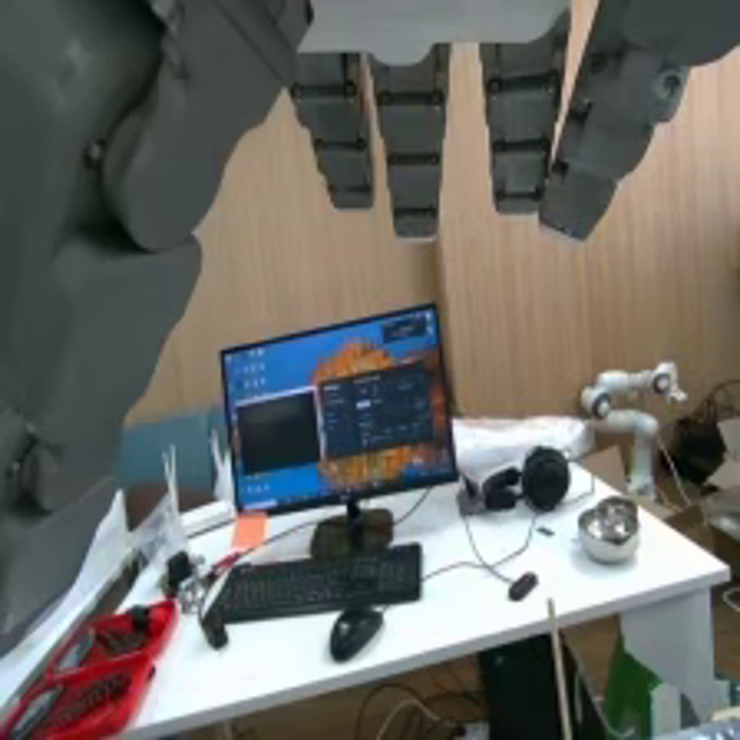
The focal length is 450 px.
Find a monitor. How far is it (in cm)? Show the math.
Location: (355, 411)
Edges: (231, 430), (446, 394)
Size in pixels = sqrt((446 - 231)**2 + (430 - 394)**2) = 218 px
Real size ~ 53.4 cm
Depth = focal length * real size / size in pixels = 450 * 53.4 / 218 = 110.2 cm
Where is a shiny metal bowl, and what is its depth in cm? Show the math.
Location: (609, 530)
Edges: (579, 530), (639, 530)
Size in pixels = 639 - 579 = 60 px
Real size ~ 10.7 cm
Depth = focal length * real size / size in pixels = 450 * 10.7 / 60 = 80.2 cm
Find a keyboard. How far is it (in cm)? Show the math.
Location: (394, 573)
Edges: (218, 596), (421, 572)
Size in pixels = sqrt((421 - 218)**2 + (596 - 572)**2) = 204 px
Real size ~ 43.9 cm
Depth = focal length * real size / size in pixels = 450 * 43.9 / 204 = 96.8 cm
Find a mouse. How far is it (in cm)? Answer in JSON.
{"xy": [351, 629], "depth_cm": 77.0}
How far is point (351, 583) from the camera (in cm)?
92.5
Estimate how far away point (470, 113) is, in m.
2.528
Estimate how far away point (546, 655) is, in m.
1.070
